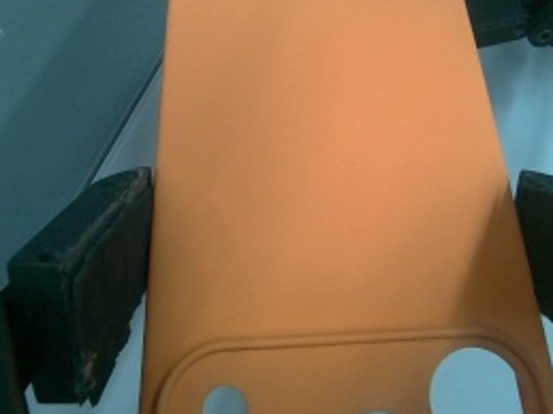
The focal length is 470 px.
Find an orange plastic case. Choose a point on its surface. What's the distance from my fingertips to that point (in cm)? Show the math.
Where the fingertips would meet: at (332, 197), depth ≈ 11.4 cm
Orange plastic case: at (340, 267), depth ≈ 7.9 cm
Ahead = object depth - fingertip depth = 7.9 - 11.4 = -3.5 cm
Right of the fingertips ≈ -0.1 cm
Down from the fingertips ≈ 1.0 cm
Total distance = sqrt(ahead^2 + right^2 + down^2) = sqrt((-3.5)^2 + (-0.1)^2 + 1.0^2) = 3.6 cm
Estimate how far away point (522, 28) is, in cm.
15.6
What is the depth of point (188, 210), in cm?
8.3
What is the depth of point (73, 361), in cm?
6.2
